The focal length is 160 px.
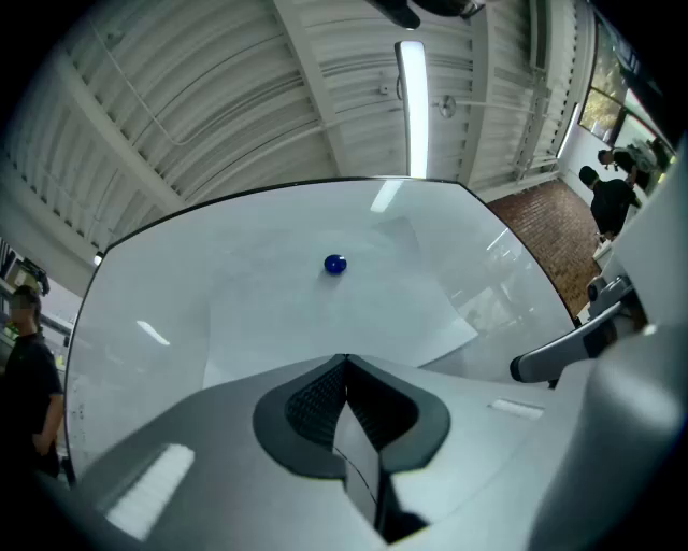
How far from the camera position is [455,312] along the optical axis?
0.614ft

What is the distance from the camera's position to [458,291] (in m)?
0.207

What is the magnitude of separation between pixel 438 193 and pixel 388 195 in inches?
6.80

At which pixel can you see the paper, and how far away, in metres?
[355, 313], 0.181 metres

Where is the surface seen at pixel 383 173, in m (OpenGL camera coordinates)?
(0.442, 1.142, -1.635)

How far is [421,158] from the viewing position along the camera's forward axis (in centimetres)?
116.4

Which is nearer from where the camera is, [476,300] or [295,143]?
[476,300]

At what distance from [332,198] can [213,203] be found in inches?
11.56

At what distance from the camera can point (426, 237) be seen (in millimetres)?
270

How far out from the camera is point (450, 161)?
1.654 m

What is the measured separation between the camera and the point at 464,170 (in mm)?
1714

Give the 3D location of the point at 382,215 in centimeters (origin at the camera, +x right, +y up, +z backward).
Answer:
(7.4, 11.5, -30.0)

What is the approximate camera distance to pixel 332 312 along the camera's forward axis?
0.181 m

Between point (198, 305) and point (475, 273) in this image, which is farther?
point (475, 273)

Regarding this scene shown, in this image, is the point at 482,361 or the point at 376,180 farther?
the point at 376,180

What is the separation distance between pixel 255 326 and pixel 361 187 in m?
0.368

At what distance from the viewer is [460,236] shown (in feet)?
0.933

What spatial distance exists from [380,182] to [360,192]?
90mm
